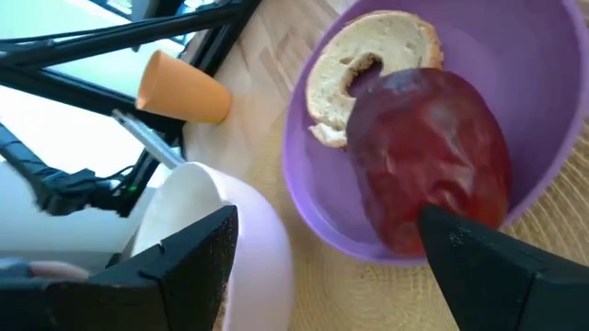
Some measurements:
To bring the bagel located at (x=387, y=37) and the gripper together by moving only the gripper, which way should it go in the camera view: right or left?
Right

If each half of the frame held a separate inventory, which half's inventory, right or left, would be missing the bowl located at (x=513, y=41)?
Left

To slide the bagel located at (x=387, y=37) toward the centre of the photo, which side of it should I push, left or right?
Right

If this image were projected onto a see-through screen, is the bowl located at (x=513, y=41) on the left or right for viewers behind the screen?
Left

